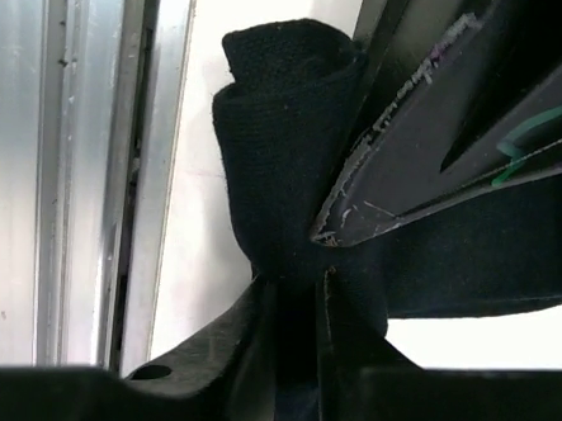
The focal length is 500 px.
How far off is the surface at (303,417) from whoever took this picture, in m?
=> Estimated at 0.142 meters.
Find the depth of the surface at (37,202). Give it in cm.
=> 14.7 centimeters.
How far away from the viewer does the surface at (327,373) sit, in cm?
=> Looks like 7.7 centimeters.
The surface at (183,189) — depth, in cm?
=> The camera is 15.0 centimeters from the surface at (183,189).
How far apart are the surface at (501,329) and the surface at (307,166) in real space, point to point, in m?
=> I'd say 0.111 meters.
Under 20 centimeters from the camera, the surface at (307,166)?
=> Yes.
